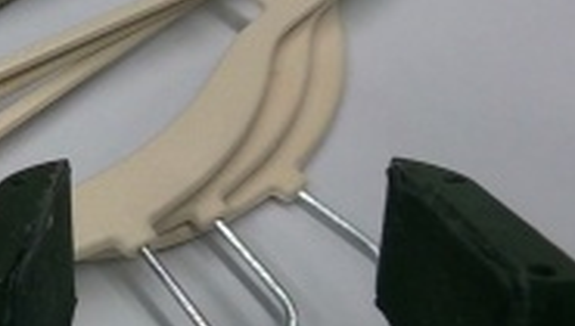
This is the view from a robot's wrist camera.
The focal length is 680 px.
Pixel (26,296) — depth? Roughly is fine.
~0.07 meters.
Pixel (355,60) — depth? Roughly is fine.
~0.21 meters.
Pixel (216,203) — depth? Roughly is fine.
~0.17 meters.
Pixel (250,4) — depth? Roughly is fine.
~0.22 meters.
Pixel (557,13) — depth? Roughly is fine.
~0.23 meters.
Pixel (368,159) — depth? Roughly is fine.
~0.18 meters.
